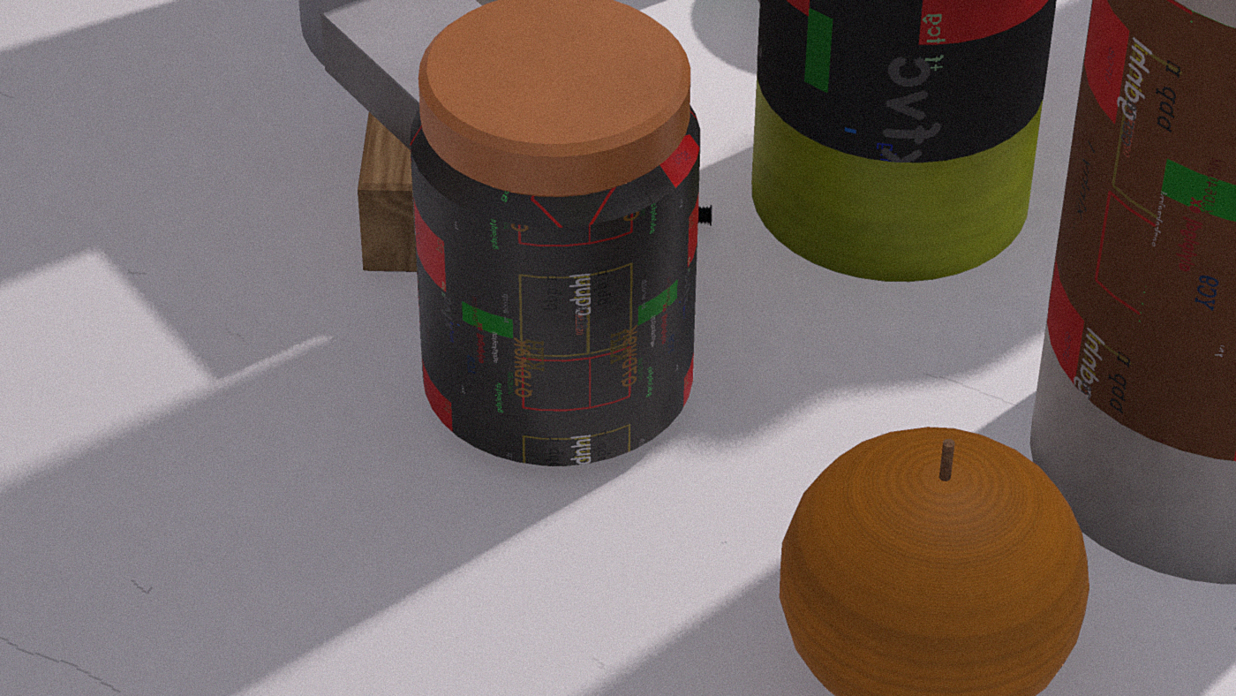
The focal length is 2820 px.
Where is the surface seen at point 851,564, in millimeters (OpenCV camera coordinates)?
(49, 46, 596)

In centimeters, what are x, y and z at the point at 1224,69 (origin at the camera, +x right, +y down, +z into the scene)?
(12.3, -5.6, 57.2)

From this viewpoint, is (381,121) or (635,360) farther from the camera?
(381,121)

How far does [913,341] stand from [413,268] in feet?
0.43

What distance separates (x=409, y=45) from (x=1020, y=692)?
248mm

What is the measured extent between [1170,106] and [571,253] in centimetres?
13.9

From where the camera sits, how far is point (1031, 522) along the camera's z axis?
1.962ft

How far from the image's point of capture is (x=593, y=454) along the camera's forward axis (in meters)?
0.68

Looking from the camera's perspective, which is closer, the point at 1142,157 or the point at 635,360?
the point at 1142,157

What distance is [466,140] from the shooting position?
629 mm

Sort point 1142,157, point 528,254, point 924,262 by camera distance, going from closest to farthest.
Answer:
point 1142,157 → point 528,254 → point 924,262

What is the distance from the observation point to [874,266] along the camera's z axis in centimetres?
74.2

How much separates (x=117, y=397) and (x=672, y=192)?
0.16m

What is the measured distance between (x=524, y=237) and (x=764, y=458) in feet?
0.32

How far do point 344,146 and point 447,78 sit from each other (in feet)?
0.49

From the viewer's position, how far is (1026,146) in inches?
28.99

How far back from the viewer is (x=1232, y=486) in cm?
64.3

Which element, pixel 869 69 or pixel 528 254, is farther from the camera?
pixel 869 69

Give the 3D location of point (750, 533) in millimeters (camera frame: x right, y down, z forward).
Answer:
(32, 44, 675)

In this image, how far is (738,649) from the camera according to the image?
25.51 inches

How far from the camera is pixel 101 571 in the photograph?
0.67 m

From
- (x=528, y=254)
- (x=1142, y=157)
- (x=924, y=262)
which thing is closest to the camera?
(x=1142, y=157)

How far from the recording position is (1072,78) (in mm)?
812
